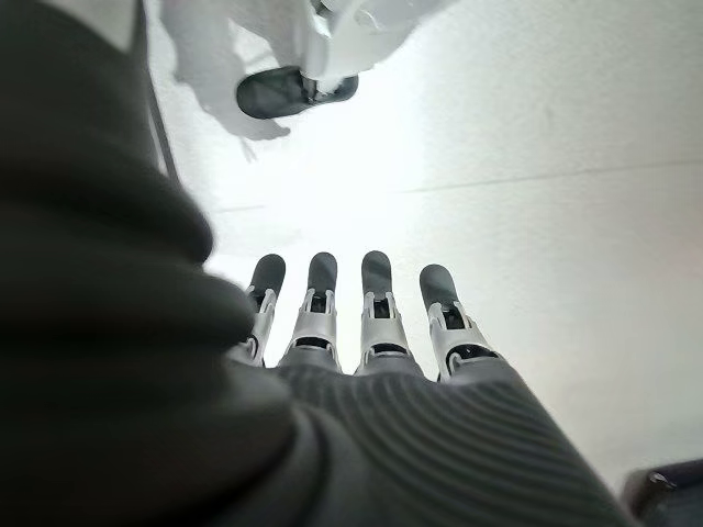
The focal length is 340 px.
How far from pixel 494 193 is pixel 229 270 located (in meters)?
0.455

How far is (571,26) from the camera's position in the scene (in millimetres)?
499

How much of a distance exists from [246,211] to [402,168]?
25.6cm

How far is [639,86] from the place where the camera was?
1.735ft

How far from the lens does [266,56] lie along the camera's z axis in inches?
18.82

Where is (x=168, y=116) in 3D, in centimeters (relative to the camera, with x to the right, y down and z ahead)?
(-22.6, -17.9, 50.1)

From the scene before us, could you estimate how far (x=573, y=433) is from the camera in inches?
28.69

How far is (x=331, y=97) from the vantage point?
46.8cm

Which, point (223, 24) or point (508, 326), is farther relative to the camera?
point (508, 326)

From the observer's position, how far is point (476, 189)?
56.1cm

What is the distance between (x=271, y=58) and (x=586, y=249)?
59.4 centimetres

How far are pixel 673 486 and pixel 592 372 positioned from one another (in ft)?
1.284

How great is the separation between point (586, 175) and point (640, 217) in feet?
0.429

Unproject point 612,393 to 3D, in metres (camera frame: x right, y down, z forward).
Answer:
(0.564, 0.300, 0.704)

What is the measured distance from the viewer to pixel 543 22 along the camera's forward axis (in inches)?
19.50

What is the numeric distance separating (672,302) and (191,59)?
35.45 inches

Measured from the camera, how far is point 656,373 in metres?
0.695

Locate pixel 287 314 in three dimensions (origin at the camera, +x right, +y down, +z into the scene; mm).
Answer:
(-71, 127, 608)

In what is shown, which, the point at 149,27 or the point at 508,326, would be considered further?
the point at 508,326

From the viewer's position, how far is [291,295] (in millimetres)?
598
